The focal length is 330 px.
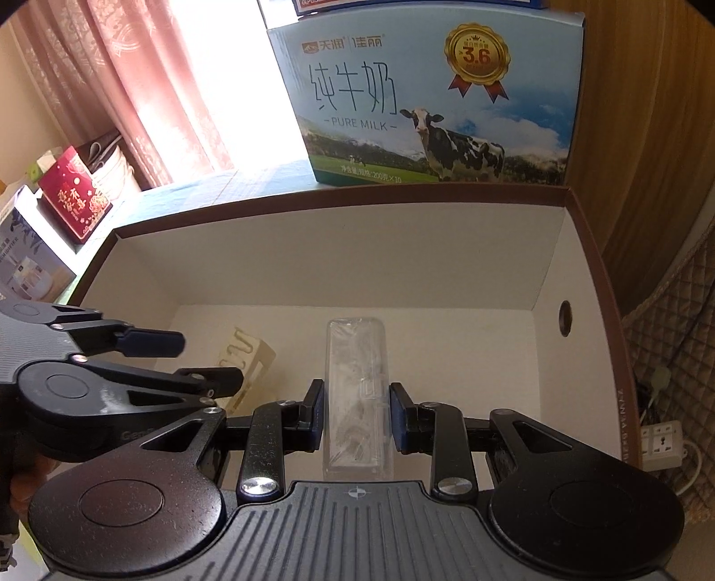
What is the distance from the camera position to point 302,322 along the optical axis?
0.275m

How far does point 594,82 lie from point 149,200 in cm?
71.3

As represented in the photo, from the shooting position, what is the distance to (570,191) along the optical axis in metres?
0.140

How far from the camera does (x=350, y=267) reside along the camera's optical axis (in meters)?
0.227

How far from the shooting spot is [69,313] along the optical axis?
5.77 inches

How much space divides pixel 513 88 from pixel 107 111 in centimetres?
172.6

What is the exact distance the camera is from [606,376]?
106mm

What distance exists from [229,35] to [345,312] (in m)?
1.410

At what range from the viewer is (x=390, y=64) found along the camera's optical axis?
209 millimetres

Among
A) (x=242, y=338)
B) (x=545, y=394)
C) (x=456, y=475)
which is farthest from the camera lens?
(x=242, y=338)

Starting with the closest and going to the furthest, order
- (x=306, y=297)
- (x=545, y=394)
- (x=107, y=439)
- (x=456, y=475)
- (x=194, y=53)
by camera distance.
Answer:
(x=456, y=475)
(x=107, y=439)
(x=545, y=394)
(x=306, y=297)
(x=194, y=53)

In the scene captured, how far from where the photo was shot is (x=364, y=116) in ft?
0.877

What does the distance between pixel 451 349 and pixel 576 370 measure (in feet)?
0.337

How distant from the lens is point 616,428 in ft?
0.296

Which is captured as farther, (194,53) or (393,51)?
(194,53)

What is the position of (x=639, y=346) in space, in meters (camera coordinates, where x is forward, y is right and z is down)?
(0.474, 0.551, 0.071)

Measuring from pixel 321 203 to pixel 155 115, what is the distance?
1534 mm

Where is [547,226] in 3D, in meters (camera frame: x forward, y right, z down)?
(0.162, 0.107, -0.047)

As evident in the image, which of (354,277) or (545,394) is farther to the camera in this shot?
(354,277)

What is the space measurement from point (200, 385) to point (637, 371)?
2.240ft

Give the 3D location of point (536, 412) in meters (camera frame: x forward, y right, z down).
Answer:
(0.195, 0.121, 0.069)

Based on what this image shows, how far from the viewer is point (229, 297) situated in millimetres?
290

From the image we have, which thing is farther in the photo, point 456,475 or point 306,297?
point 306,297
